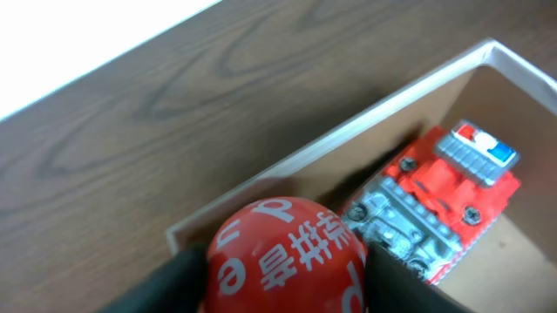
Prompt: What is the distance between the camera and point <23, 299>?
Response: about 229 millimeters

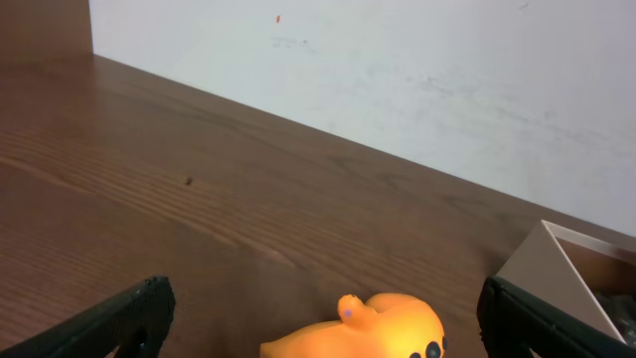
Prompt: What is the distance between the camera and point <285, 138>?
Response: about 551 millimeters

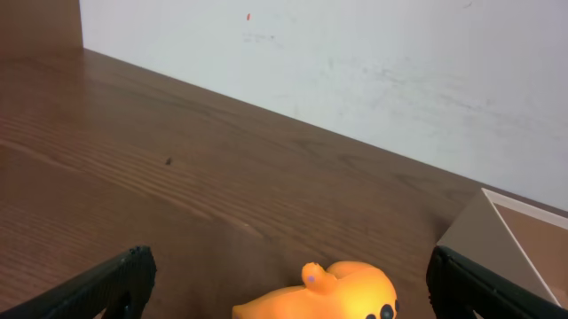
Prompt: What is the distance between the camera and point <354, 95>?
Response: about 571 millimeters

